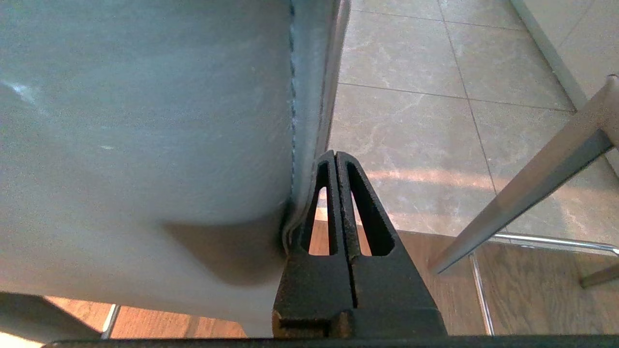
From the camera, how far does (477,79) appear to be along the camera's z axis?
1301 millimetres

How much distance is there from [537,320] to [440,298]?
0.236m

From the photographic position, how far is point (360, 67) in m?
1.295

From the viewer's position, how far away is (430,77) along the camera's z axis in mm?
1292

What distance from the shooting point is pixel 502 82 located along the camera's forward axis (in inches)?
51.07

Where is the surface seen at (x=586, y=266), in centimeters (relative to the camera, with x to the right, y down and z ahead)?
(73.7, 24.9, 82.9)

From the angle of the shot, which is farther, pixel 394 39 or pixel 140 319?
pixel 394 39

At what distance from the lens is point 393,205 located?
2.968ft

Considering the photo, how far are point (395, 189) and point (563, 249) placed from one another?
1.586 feet

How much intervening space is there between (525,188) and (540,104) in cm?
98.9

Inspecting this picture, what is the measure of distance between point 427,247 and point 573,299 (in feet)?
1.224

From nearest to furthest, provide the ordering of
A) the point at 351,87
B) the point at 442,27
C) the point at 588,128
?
1. the point at 588,128
2. the point at 351,87
3. the point at 442,27

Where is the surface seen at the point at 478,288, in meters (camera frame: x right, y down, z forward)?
(0.419, 0.288, 0.778)

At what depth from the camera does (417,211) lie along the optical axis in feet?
2.946

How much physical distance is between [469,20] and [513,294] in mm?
1404

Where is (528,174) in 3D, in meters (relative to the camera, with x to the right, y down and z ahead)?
(0.333, 0.000, 0.476)

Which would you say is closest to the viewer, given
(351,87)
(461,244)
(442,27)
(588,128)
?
(588,128)

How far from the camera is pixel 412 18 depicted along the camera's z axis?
1.579m

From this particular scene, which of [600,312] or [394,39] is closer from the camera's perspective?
[600,312]

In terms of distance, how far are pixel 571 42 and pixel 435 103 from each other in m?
0.612

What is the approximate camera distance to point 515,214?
51.1cm

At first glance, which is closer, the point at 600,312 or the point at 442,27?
the point at 600,312

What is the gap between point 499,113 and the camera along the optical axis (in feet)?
3.872
